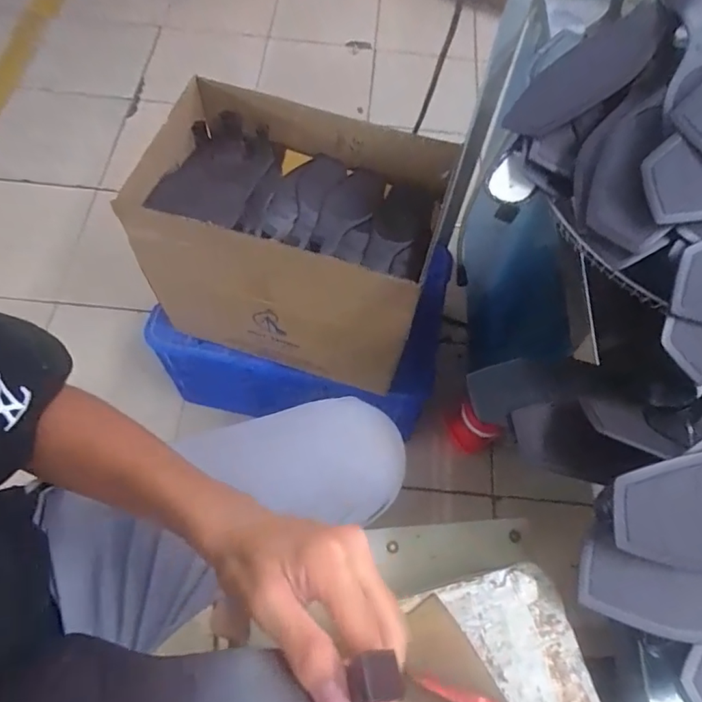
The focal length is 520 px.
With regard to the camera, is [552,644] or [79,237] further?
[79,237]

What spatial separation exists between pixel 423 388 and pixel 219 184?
531 millimetres

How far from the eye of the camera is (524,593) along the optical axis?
373mm

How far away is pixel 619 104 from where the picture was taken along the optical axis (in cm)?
45.2

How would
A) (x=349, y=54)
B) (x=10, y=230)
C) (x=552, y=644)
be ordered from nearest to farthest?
(x=552, y=644) < (x=10, y=230) < (x=349, y=54)

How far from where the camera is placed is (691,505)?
1.097ft

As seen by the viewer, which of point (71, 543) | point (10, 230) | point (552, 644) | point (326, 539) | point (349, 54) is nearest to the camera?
point (326, 539)

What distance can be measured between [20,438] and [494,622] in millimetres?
353

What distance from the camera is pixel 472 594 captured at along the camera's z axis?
0.371m

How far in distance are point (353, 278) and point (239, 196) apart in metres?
0.261

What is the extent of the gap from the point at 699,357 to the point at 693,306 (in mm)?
40

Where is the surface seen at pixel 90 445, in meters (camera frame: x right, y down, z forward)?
(-0.188, 0.068, 0.373)

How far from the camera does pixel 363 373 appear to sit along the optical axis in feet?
3.015

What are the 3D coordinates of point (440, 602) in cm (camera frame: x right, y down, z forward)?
(6.4, 18.0, 37.0)

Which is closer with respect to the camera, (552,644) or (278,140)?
(552,644)

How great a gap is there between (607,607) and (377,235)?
62.3cm

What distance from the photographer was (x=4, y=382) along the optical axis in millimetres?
331

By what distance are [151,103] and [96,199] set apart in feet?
1.348

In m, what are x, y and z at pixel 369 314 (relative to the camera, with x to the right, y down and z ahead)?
(0.026, -0.053, 0.743)

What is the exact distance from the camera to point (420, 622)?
36.4cm

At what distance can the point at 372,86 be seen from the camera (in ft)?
6.670

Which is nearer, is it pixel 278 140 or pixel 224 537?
pixel 224 537

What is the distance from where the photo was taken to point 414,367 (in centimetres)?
102.5
